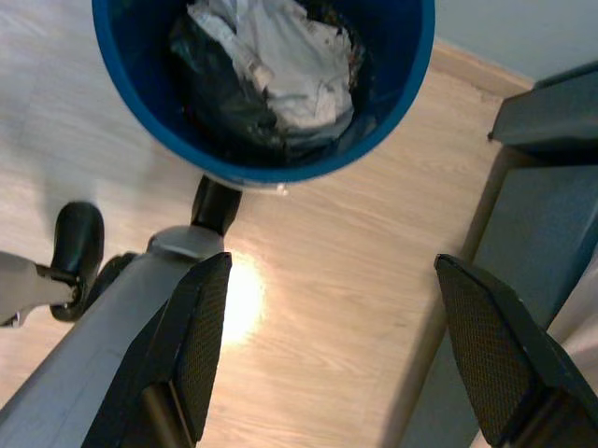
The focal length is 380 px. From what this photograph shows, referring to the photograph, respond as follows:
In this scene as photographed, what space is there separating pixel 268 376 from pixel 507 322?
69.9cm

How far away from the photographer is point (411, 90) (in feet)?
1.318

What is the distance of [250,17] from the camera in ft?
1.504

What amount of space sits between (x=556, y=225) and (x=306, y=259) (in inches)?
15.64

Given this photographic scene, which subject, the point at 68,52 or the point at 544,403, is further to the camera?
the point at 68,52

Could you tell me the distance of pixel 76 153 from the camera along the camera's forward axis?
60.3 centimetres

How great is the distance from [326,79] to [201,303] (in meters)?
0.463

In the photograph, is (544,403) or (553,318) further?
(553,318)

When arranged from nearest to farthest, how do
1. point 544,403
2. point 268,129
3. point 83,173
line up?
1. point 544,403
2. point 268,129
3. point 83,173

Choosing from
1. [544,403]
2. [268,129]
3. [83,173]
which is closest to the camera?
[544,403]

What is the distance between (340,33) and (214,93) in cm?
18.8

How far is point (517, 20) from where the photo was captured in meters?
0.518

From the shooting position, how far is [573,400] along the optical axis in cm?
6.3

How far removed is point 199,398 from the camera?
0.253 feet

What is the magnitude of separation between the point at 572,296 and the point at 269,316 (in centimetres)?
46.6

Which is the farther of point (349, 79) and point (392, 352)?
point (392, 352)

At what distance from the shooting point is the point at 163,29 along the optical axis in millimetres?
452

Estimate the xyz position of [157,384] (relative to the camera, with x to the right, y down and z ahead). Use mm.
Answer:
(-25, 29, 65)

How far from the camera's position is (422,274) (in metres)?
0.736

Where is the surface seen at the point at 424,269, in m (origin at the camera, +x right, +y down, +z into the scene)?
(0.245, 0.103, 0.737)

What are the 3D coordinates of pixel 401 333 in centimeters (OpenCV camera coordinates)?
(20.1, 23.1, 74.0)

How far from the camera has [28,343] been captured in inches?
24.70

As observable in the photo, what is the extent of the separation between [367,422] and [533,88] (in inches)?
27.30
